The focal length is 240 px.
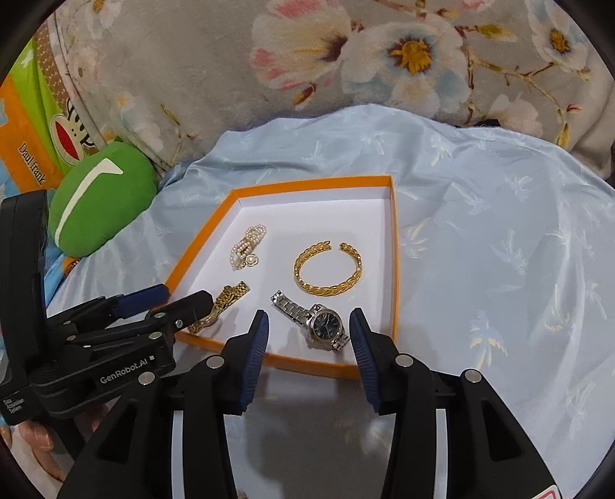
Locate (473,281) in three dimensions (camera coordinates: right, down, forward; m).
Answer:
(0.135, 0.019, 0.162)

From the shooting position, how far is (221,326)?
191 millimetres

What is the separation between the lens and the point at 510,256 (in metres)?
0.163

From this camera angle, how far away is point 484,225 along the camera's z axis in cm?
19.3

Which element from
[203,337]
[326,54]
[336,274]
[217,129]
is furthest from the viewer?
[217,129]

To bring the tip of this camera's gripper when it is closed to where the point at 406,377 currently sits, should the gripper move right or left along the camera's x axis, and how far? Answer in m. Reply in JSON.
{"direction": "right", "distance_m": 0.031}

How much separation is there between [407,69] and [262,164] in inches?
11.18

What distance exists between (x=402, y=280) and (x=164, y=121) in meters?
0.551

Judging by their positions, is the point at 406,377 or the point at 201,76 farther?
the point at 201,76

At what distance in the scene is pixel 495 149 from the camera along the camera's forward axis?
0.787 ft

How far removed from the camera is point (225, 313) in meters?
0.201

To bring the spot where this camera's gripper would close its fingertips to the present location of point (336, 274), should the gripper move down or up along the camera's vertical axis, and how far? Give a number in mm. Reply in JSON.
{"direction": "up", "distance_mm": 23}

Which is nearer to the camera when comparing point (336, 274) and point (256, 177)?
point (336, 274)

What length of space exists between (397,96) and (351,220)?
0.828ft

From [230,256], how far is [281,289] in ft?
0.270

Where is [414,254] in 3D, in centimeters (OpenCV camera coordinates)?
(9.2, -0.3, 19.5)

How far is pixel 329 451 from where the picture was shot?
108 mm

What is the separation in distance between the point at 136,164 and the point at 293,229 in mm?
493

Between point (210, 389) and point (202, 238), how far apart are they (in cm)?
22.1

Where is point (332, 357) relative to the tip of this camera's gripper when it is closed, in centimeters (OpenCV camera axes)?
(1.5, 3.2, 2.4)

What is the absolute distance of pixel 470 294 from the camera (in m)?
0.156

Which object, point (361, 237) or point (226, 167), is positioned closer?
point (361, 237)

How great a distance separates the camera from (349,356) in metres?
0.151

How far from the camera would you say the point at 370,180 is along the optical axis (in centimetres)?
24.9

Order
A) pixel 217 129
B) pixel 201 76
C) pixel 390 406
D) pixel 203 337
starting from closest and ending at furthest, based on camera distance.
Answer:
1. pixel 390 406
2. pixel 203 337
3. pixel 201 76
4. pixel 217 129

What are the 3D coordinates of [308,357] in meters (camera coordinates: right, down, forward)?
(-0.001, 0.070, 0.157)

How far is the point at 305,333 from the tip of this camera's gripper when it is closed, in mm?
47
